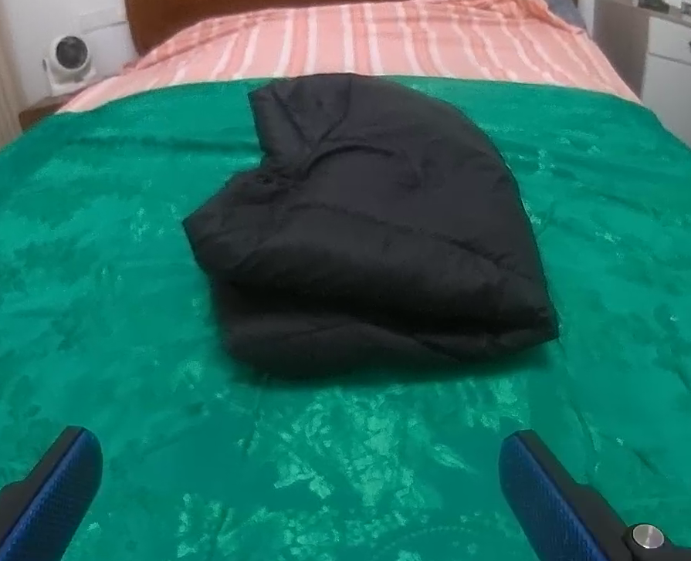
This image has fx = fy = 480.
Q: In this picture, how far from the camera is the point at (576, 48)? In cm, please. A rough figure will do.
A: It's about 137 cm away.
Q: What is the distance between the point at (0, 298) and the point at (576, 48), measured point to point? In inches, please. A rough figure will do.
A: approx 68 in
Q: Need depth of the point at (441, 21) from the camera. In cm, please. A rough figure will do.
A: Around 146 cm.
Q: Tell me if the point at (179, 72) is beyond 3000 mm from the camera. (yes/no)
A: no
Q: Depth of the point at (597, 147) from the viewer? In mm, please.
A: Close to 724 mm.
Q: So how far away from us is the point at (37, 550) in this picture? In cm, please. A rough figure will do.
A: The point at (37, 550) sits about 7 cm away.
